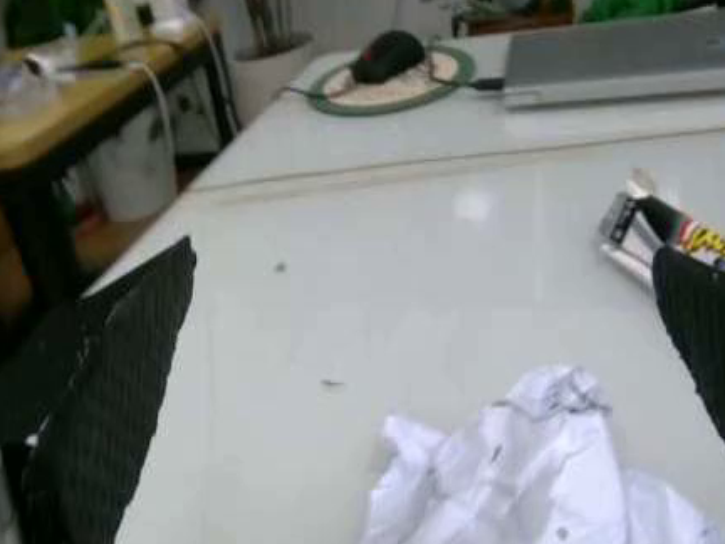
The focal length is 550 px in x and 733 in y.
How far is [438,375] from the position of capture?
289 millimetres

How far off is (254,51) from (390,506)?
90.50 inches

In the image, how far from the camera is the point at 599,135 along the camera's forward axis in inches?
18.12

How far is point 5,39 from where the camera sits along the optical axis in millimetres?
2285

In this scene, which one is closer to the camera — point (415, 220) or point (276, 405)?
point (276, 405)

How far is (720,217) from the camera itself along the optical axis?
13.64 inches

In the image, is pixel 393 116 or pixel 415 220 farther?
pixel 393 116

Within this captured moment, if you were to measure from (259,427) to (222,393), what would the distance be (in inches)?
1.44

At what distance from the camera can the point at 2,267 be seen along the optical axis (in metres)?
2.306

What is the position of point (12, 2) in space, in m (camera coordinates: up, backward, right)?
(0.824, -2.190, -1.427)

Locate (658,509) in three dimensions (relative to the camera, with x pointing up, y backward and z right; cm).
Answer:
(-6.1, -18.7, 10.2)

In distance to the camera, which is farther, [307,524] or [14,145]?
[14,145]

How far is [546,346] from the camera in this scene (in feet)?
0.954

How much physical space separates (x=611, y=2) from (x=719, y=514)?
6.530 feet

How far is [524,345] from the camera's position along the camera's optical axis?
29.5cm

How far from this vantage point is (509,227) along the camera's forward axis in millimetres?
382

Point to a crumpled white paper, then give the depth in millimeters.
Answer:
(539, 519), 183 millimeters

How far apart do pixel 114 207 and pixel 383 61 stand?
86.98 inches
